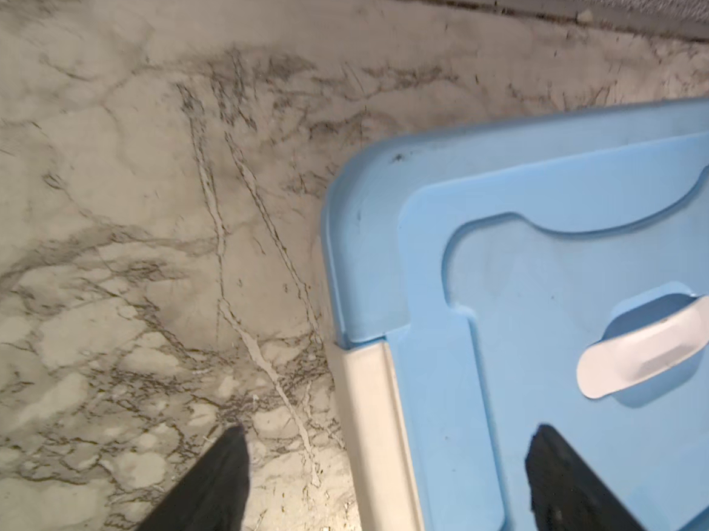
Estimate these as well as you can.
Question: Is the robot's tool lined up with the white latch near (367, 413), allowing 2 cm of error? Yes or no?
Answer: No

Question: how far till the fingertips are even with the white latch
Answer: 4.7 cm

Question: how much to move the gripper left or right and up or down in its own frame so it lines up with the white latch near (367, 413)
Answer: Left by 0.6 cm, down by 4.4 cm

